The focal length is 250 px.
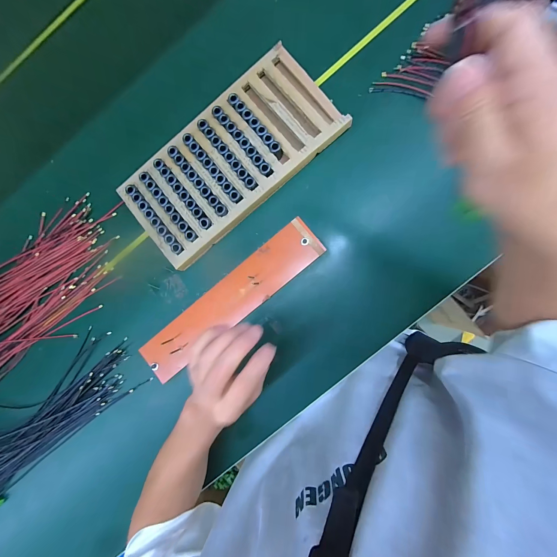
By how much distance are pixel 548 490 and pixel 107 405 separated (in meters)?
0.548

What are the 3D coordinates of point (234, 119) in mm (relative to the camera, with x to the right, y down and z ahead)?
(-70, -251, 393)

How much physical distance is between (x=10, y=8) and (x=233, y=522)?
1.663 meters

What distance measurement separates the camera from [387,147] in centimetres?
41.7

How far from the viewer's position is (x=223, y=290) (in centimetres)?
40.8

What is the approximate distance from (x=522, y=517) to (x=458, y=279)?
0.947 feet

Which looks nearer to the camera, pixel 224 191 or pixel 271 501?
pixel 271 501

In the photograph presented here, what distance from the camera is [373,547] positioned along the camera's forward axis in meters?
0.163

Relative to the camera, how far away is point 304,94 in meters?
0.398

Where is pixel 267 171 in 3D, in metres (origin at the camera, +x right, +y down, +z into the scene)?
(-0.017, -0.165, 0.383)

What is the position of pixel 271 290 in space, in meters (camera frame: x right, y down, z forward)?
(-0.012, 0.019, 0.400)

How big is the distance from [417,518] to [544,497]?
0.073 m

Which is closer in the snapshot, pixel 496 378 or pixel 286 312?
pixel 496 378

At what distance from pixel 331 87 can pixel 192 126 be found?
237 millimetres

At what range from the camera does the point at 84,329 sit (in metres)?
0.444

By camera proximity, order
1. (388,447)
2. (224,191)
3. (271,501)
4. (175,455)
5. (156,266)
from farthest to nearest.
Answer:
(156,266) > (224,191) > (175,455) > (271,501) > (388,447)

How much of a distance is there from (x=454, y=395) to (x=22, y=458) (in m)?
0.684

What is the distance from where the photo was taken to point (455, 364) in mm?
270

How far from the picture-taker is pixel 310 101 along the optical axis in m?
0.397

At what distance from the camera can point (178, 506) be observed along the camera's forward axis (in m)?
0.333

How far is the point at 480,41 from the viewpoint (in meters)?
0.144

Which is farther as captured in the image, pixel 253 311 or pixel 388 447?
pixel 253 311

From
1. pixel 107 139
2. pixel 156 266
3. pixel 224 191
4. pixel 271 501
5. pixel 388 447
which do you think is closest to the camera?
pixel 388 447
